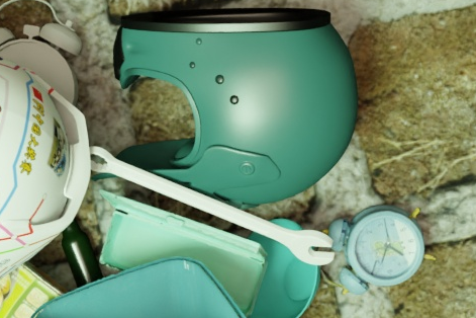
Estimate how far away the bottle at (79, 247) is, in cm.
105.7
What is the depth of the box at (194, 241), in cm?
100.3
